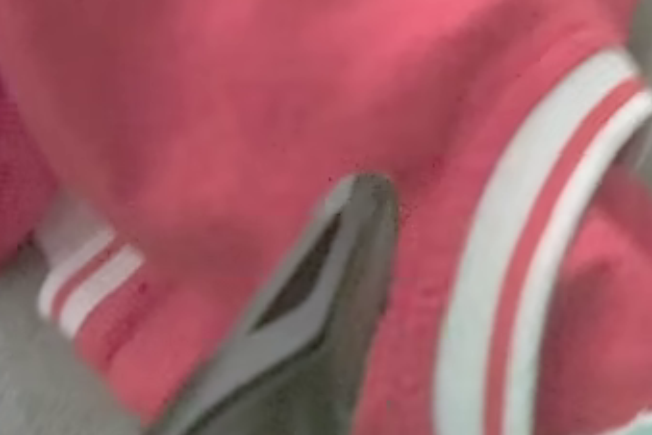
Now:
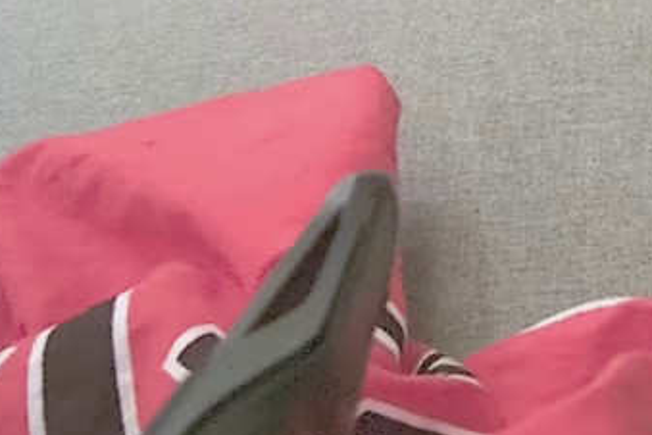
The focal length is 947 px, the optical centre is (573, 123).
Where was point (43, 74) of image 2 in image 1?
out of view
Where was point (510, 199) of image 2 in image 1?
out of view
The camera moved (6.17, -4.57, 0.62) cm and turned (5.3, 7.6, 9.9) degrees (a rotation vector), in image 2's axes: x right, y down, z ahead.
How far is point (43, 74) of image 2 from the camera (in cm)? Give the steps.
Same point in image 1: out of view, so can't triangulate
Estimated depth ≈ 34.4 cm
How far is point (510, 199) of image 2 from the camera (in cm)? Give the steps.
Same point in image 1: out of view, so can't triangulate
Estimated depth ≈ 24.9 cm
